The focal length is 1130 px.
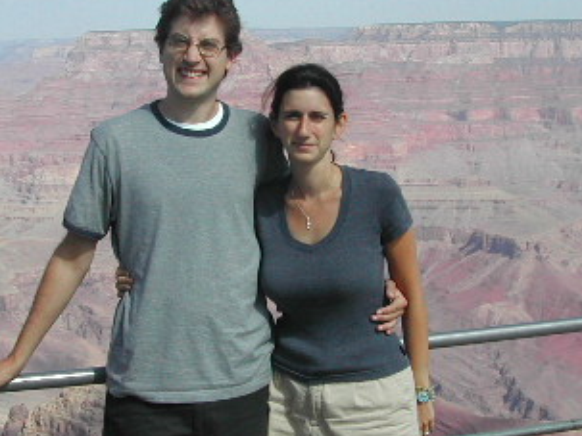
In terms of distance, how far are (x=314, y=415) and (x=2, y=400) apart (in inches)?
2041

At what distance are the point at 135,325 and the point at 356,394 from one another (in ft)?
1.94

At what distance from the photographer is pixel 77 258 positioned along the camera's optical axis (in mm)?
2920

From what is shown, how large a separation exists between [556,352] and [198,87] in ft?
200

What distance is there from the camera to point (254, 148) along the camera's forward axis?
292cm

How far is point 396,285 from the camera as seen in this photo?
9.96ft

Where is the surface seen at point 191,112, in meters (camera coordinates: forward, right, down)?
(2.87, -0.25, -0.27)

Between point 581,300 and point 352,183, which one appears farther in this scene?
point 581,300

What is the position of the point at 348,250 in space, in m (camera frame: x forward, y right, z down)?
(2.88, 0.14, 0.08)

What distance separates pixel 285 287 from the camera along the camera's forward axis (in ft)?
9.42

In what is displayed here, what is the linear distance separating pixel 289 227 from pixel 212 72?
0.44 meters

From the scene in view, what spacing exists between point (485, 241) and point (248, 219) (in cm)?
7290

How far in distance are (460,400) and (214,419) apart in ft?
177

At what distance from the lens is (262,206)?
2933 millimetres

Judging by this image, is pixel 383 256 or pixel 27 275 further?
pixel 27 275

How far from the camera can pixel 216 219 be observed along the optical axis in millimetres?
2824

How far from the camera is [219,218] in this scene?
283cm

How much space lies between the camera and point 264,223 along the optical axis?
9.55ft

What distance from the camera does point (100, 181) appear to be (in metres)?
2.81

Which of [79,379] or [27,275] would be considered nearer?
[79,379]

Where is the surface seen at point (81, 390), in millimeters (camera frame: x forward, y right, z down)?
(25641, -4785, 3954)
